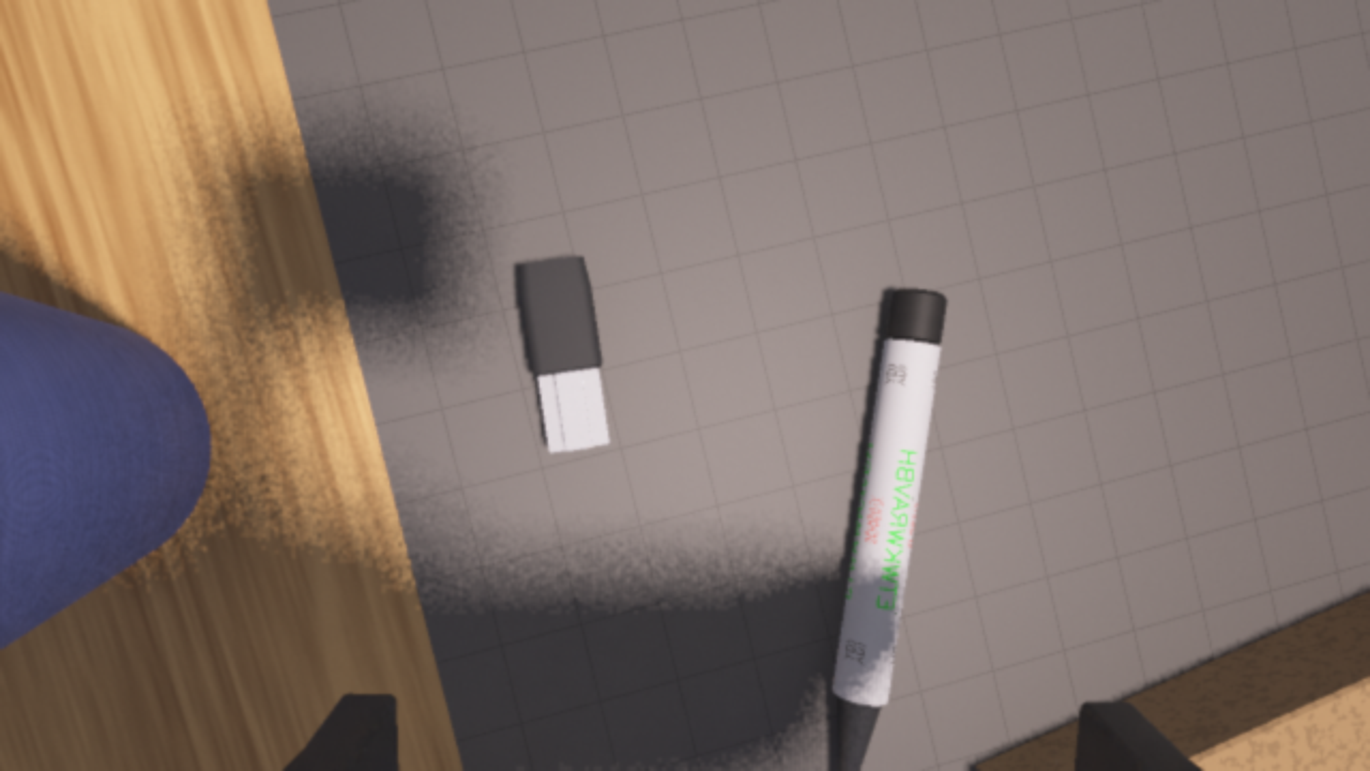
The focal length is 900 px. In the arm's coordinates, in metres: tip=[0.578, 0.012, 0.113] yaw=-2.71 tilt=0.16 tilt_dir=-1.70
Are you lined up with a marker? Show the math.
Marker: pixel (887, 517)
Going straight down, the gripper lands at: (683, 612)
Offset right in the image ≈ 0.040 m
Offset up in the image ≈ 0.021 m
Image right, in the arm's axes = (cos(yaw), sin(yaw)) = (cos(-2.71), sin(-2.71)) = (-0.908, -0.418)
Image up, in the arm's axes = (-sin(yaw), cos(yaw)) = (0.418, -0.908)
Move = offset right × image right + offset up × image up = 0.040 × (-0.908, -0.418) + 0.021 × (0.418, -0.908) = (-0.028, -0.036) m
Goal = tip + move = (0.578, 0.012) + (-0.028, -0.036) = (0.550, -0.024) m
Length of the move = √((-0.028)² + (-0.036)²) = 0.046 m
Lined up (within 0.02 m)? 0.046 ≥ 0.02, so no
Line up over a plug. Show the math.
Plug: pixel (564, 350)
Going straight down, the gripper lands at: (683, 612)
Offset right in the image ≈ -0.025 m
Offset up in the image ≈ 0.053 m
Image right, in the arm's axes = (cos(yaw), sin(yaw)) = (cos(-2.71), sin(-2.71)) = (-0.908, -0.418)
Image up, in the arm's axes = (-sin(yaw), cos(yaw)) = (0.418, -0.908)
Move = offset right × image right + offset up × image up = -0.025 × (-0.908, -0.418) + 0.053 × (0.418, -0.908) = (0.045, -0.038) m
Goal = tip + move = (0.578, 0.012) + (0.045, -0.038) = (0.623, -0.026) m
Length of the move = √(0.045² + (-0.038)²) = 0.059 m
Already lined up (within 0.02 m)? 0.059 ≥ 0.02, so no
